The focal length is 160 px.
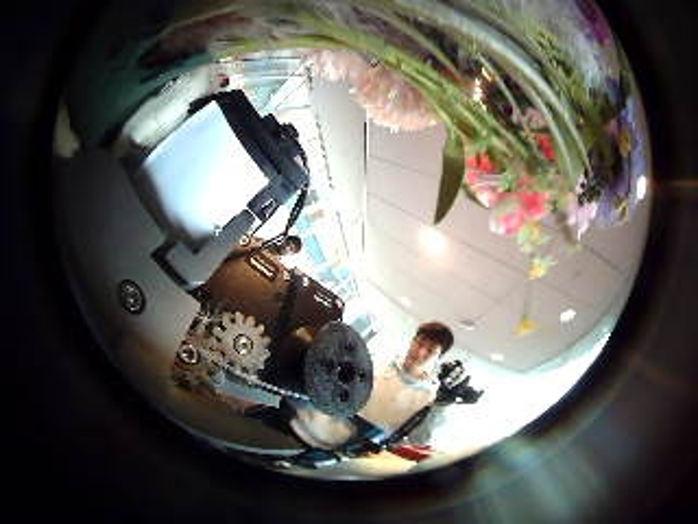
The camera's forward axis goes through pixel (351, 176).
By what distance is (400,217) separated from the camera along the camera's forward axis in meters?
2.130

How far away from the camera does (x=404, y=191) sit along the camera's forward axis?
6.456ft

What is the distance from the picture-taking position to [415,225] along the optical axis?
1.969 metres

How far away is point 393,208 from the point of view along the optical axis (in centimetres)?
218.7

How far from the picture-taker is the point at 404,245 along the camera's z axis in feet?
7.217

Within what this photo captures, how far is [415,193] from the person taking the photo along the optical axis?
6.050 feet
